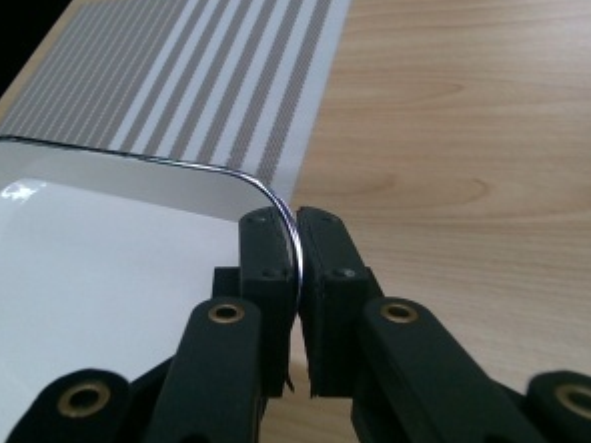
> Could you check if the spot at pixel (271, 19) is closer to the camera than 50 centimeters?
yes
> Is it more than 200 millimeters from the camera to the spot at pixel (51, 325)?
no
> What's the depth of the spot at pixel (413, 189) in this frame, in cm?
about 21.9 centimeters
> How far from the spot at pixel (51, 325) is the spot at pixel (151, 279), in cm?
about 4.1 centimeters
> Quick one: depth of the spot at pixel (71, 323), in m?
about 0.133 meters
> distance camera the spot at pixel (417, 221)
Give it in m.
about 0.210 meters
